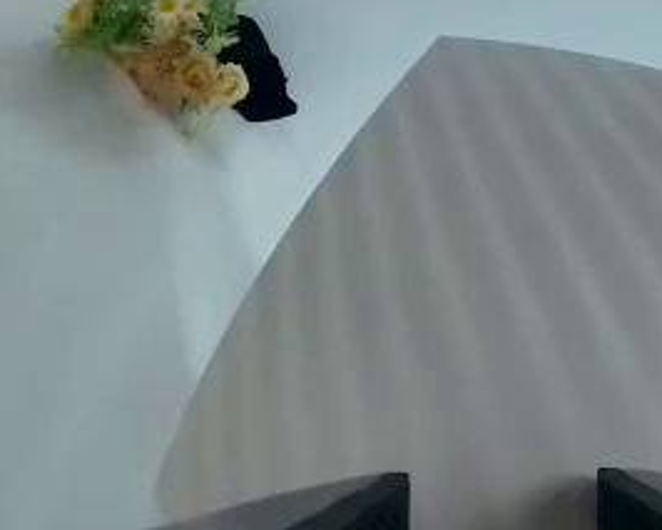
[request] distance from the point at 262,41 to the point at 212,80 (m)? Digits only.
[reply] 0.315
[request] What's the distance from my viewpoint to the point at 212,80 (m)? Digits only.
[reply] 0.363
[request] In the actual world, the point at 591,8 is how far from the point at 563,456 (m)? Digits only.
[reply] 0.830
